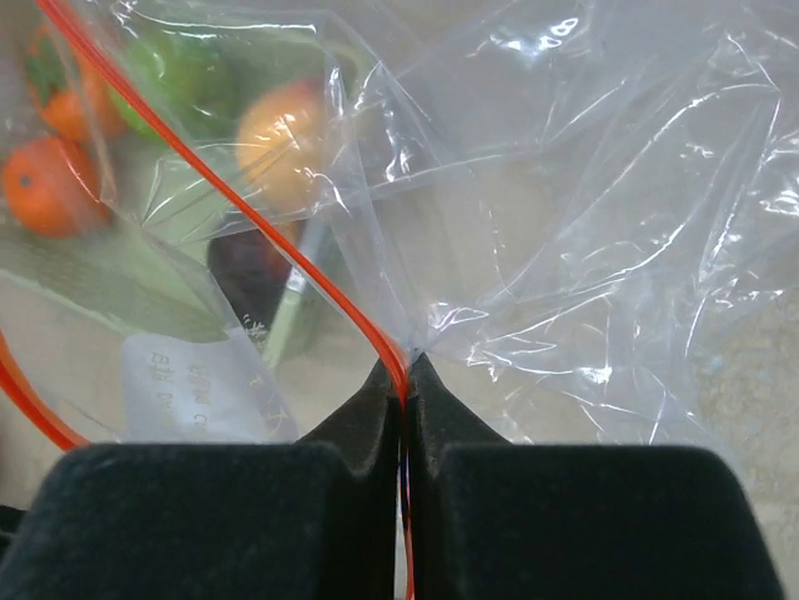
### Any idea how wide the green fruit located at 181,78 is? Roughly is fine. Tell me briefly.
In reality, the green fruit located at 181,78 is 6 cm wide.

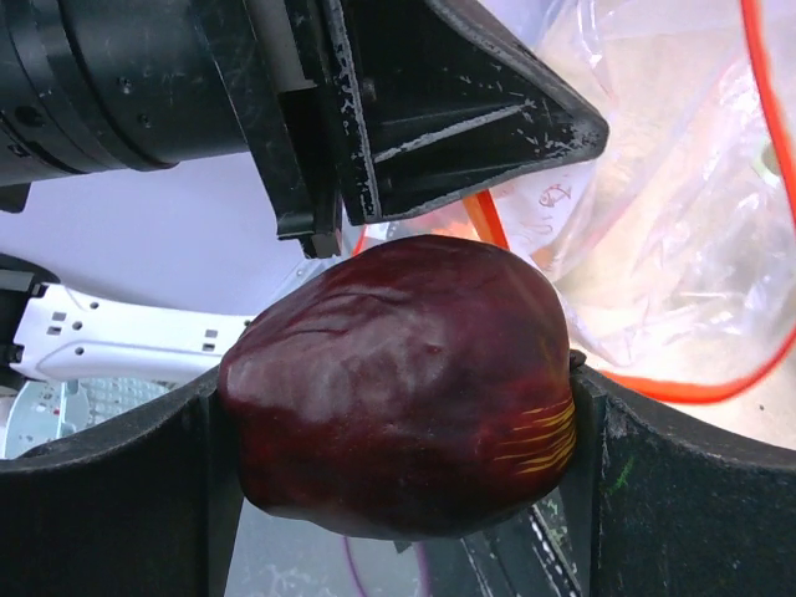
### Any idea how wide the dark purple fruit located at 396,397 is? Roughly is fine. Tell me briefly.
In reality, the dark purple fruit located at 396,397 is 8 cm wide.

